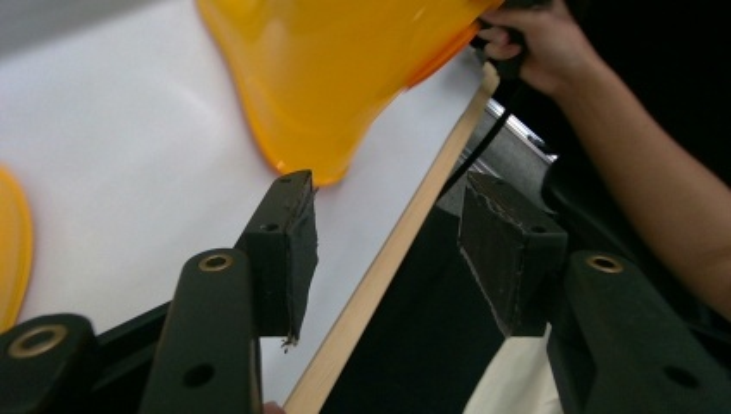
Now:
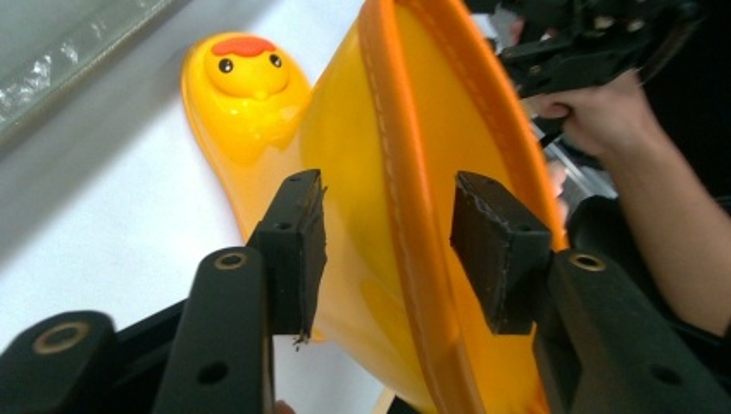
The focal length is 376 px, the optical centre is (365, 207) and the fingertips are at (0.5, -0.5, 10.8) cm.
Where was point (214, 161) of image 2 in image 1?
[215, 25]
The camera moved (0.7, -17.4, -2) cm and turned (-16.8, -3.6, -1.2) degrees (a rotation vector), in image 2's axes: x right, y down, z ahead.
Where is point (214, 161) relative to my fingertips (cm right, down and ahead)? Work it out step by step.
In image 1: (215, 25)
Lens distortion: small
With the camera's turn undone = (215, 25) rotated by (16.8, 3.6, 1.2) degrees = (218, -135)
Disparity in y = -135 - 161 = -296 px
Pixels from centre = -135 - 207 = -342 px
Depth = (focal length * move down - pixels from centre * move ahead) / disparity = (376 * (-17.4) - (-342) * (-2)) / (-296) = (-6542.4 - 684) / (-296) = -7226.4 / (-296) = 24.4 cm
Right of the camera = (x - centre x) * depth / focal length = (214 - 365) * 24.4 / 376 = -9.8 cm
Down from the camera = (y - centre y) * depth / focal length = (161 - 207) * 24.4 / 376 = -3.0 cm
Offset = (right, down, depth) - fingertips = (-9.8, -3.0, 24.4) - (0.5, -0.5, 10.8) = (-10.3, -2.5, 13.6) cm
Would closing now pinch that exact spot? no
